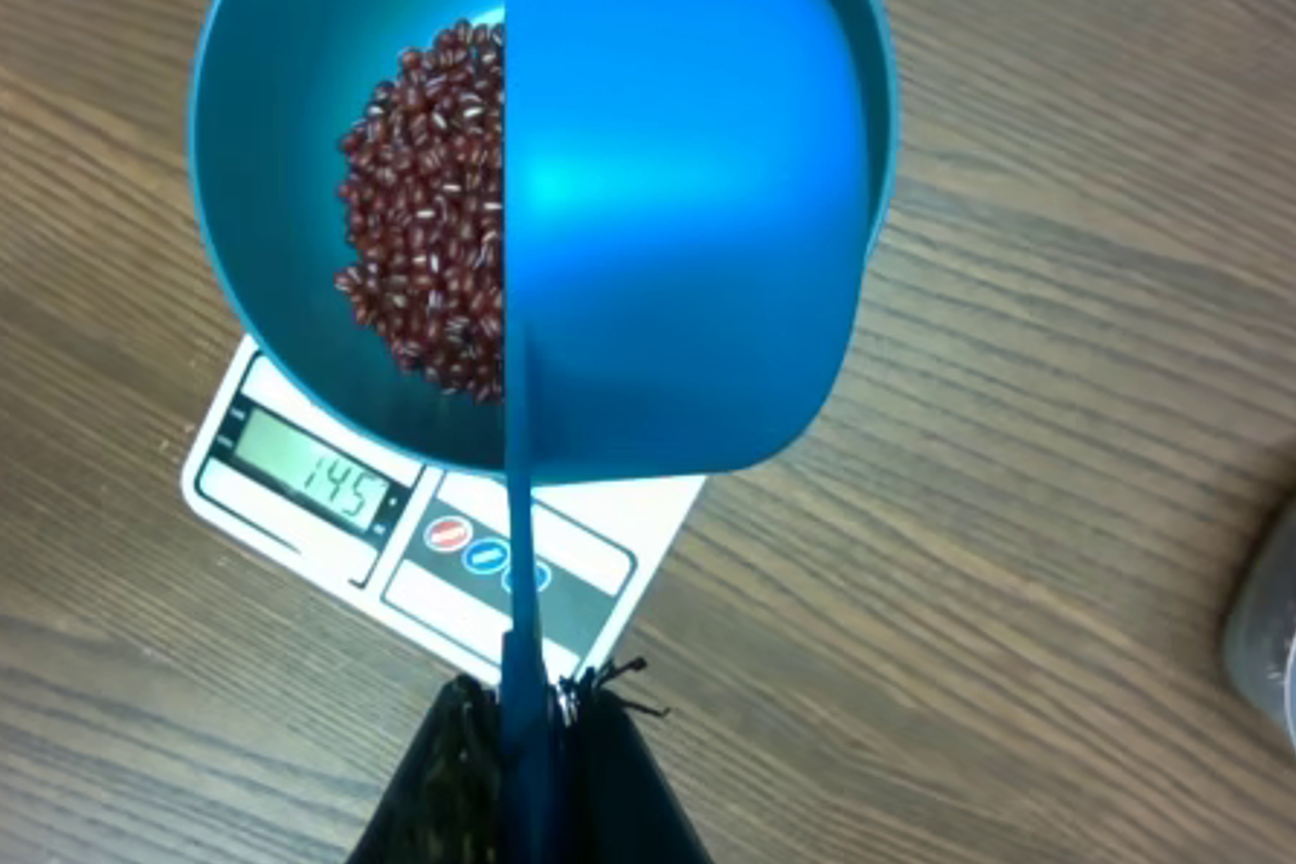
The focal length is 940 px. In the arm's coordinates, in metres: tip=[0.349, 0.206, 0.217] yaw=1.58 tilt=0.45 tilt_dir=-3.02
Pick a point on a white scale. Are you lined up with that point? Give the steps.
White scale: at (381, 526)
Where the gripper would land: (594, 512)
Offset right in the picture ≈ -0.069 m
Offset up in the picture ≈ -0.006 m
Picture right, in the arm's axes = (cos(yaw), sin(yaw)) = (cos(1.58), sin(1.58)) = (-0.009, 1.000)
Picture up, in the arm's axes = (-sin(yaw), cos(yaw)) = (-1.000, -0.009)
Move = offset right · picture right + offset up · picture up = -0.069 · (-0.009, 1.000) + (-0.006) · (-1.000, -0.009) = (0.007, -0.069) m
New position = tip + move = (0.349, 0.206) + (0.007, -0.069) = (0.356, 0.137) m
Distance to move = √(0.007² + (-0.069)²) = 0.069 m
Lined up (within 0.02 m)? 0.069 ≥ 0.02, so no
